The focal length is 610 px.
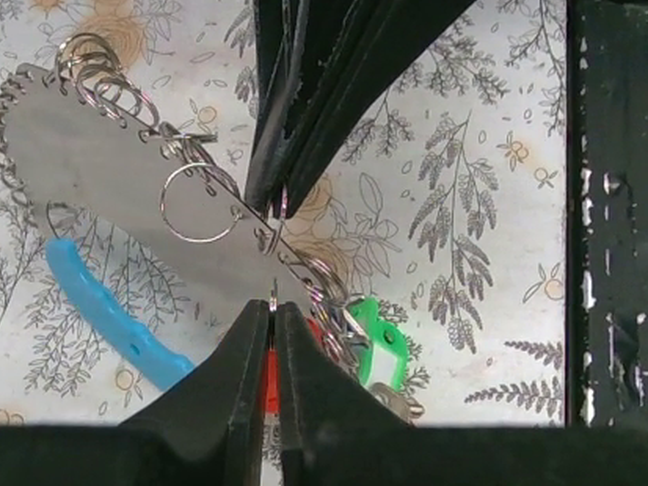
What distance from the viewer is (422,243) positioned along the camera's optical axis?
265 millimetres

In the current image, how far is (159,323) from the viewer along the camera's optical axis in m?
0.262

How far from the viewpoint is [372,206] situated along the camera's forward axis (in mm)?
272

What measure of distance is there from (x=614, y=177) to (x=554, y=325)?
7.1 centimetres

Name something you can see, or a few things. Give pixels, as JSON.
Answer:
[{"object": "green key", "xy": [375, 344]}, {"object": "red key", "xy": [272, 384]}]

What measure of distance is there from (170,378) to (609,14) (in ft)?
0.853

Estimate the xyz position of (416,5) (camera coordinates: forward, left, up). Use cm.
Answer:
(12.3, -1.8, 4.8)

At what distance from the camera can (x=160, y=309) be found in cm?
26.5

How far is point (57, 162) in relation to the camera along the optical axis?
0.211 metres

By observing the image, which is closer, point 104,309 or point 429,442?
point 429,442

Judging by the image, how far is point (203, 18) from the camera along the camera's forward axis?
12.51 inches

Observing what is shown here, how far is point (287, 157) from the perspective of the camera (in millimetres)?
148

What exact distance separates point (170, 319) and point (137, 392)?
0.111 ft

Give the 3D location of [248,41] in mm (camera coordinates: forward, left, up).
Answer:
(310, 39, 103)

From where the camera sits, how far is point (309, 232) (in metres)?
0.271

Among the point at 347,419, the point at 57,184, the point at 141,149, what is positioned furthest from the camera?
the point at 57,184

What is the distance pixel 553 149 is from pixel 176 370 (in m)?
0.187

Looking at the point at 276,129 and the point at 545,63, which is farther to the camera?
the point at 545,63
